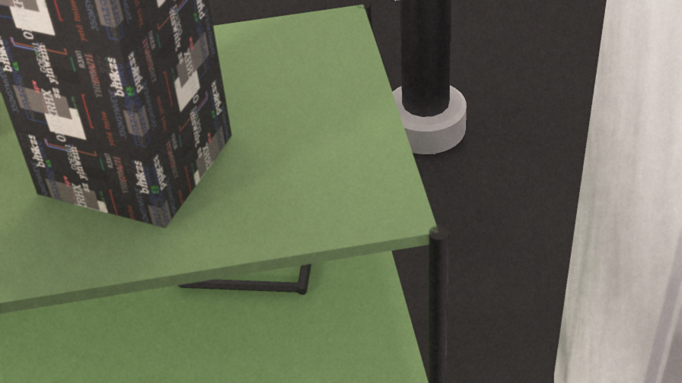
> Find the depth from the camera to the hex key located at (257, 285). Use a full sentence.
In camera coordinates, the hex key located at (257, 285) has a depth of 25.2 in.
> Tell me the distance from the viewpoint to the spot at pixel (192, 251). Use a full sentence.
In camera coordinates, the spot at pixel (192, 251) has a depth of 18.7 in.
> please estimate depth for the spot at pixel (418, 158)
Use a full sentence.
Looking through the camera, the spot at pixel (418, 158) is about 37.3 in away.
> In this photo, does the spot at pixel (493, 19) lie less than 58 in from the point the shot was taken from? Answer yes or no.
Yes.
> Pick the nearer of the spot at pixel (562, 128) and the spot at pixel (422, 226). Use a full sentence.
When the spot at pixel (562, 128) and the spot at pixel (422, 226) are compared by distance to the camera, the closer is the spot at pixel (422, 226).
